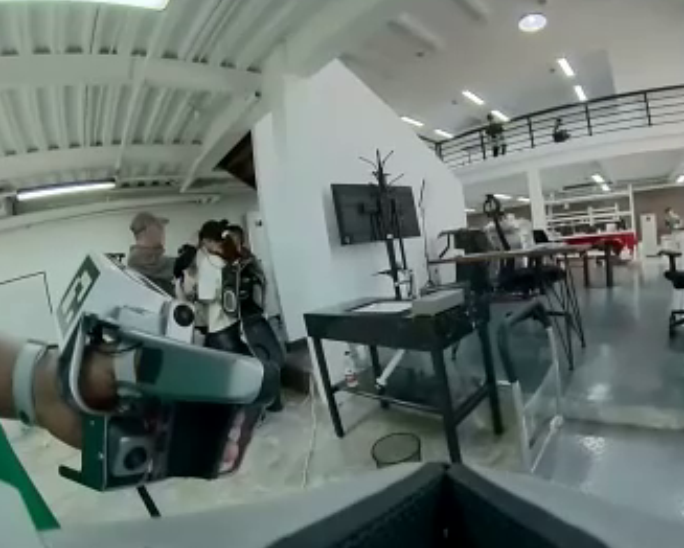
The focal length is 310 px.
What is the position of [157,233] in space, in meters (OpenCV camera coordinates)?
(-1.570, -0.355, 2.710)

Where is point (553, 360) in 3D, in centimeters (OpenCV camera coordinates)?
(92.3, 38.7, 115.3)

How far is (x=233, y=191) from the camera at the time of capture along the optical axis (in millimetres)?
5319

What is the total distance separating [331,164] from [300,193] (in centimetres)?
133.0

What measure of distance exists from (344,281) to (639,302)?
327.9cm

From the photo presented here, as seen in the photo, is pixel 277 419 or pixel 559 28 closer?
pixel 277 419

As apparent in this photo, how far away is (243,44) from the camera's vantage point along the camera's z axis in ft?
7.54

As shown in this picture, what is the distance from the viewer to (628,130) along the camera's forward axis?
4.20 metres

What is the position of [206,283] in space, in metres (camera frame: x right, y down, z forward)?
(-1.060, 0.061, 2.534)

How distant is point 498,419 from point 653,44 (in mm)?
7792

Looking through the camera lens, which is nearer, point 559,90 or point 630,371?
point 630,371

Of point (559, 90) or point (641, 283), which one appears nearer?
point (641, 283)

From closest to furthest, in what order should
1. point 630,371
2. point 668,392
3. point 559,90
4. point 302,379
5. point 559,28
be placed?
point 668,392 < point 630,371 < point 302,379 < point 559,28 < point 559,90

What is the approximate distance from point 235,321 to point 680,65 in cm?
839.6

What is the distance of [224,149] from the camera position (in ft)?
12.27

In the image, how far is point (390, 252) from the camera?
9.122ft

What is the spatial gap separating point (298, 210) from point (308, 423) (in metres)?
1.58

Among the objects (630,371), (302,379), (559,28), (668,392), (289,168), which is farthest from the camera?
(559,28)

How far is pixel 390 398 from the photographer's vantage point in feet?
5.45

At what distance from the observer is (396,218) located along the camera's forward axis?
388.1 cm

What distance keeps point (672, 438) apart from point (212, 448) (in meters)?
1.66

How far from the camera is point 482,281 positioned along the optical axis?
12.884 feet

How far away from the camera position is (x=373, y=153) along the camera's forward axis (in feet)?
13.40
